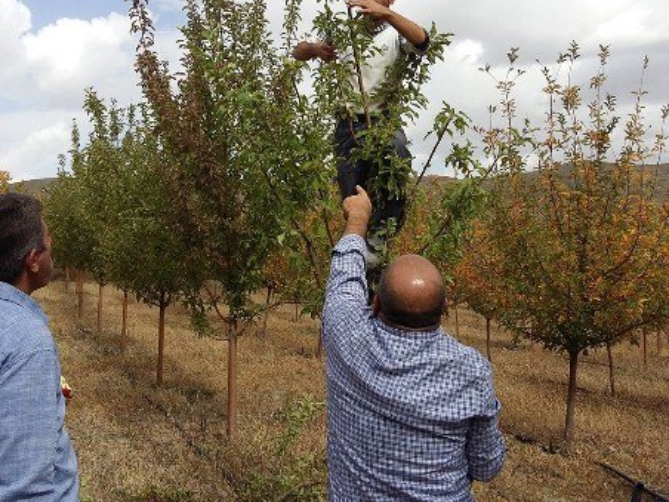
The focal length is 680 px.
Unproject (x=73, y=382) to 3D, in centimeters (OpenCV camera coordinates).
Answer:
(-560, 281, 1489)

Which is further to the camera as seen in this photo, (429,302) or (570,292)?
(570,292)

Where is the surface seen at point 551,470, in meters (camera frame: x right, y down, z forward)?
(3.43, 3.45, 10.99)

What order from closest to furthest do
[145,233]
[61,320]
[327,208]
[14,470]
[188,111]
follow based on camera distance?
[14,470]
[327,208]
[188,111]
[145,233]
[61,320]

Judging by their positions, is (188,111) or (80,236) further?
(80,236)

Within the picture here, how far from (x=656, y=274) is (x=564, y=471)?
3701mm

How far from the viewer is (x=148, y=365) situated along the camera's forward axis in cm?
1779

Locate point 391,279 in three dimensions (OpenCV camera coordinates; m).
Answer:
(0.21, 0.10, 2.46)

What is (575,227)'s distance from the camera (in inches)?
433

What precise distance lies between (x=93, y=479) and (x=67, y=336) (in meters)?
14.0

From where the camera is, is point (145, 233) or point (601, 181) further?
point (145, 233)

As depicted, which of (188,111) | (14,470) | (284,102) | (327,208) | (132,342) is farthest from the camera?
(132,342)

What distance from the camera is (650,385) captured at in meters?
20.0

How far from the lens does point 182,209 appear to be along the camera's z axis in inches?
375

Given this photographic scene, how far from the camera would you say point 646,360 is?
24.3 metres

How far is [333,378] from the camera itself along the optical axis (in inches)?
102

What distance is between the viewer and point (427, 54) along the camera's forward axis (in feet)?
12.6

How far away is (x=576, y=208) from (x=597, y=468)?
4237 mm

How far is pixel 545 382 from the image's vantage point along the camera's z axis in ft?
62.4

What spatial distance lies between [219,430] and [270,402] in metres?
2.29

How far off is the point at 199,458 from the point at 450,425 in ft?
26.6

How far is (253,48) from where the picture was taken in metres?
8.49

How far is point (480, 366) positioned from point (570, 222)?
30.3 feet
